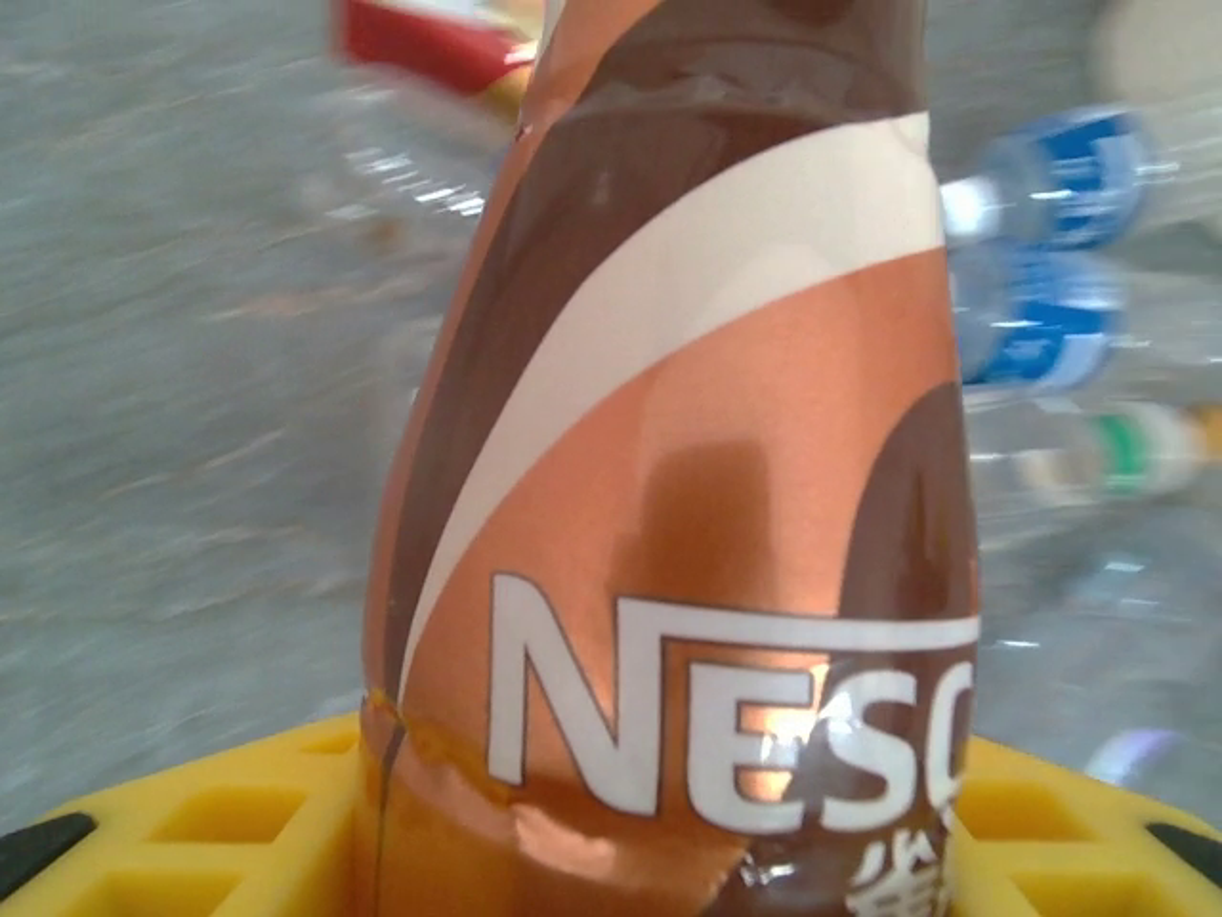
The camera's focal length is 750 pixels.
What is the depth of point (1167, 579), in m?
0.333
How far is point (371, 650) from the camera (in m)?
0.065
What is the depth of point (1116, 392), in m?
0.306
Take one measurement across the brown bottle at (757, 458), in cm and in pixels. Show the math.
Physical span: about 4.8 cm
Opposite edges: (400, 458), (963, 458)
Span in pixels = 963 - 400 = 563 px
